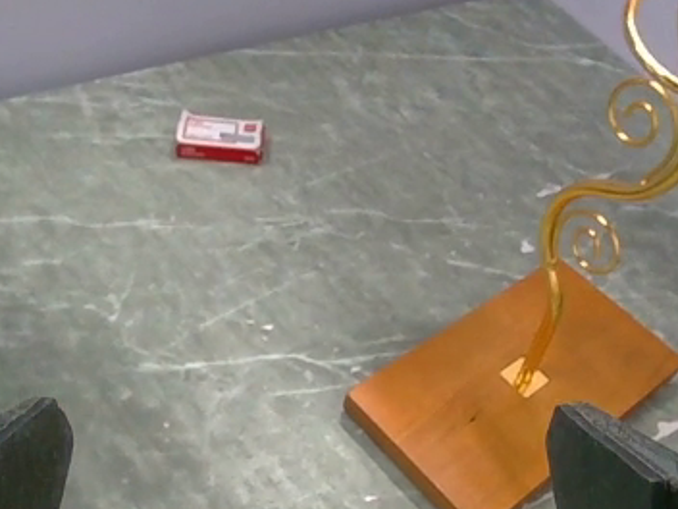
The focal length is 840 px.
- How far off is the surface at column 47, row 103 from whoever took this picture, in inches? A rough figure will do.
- 28 in
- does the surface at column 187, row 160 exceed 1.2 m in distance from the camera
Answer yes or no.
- no
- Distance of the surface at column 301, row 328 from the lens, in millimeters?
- 578 mm
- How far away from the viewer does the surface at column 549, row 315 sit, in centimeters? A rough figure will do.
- 50 cm
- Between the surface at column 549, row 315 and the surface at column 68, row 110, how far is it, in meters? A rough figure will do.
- 0.44 m
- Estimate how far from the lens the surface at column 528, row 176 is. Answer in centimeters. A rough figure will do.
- 72 cm
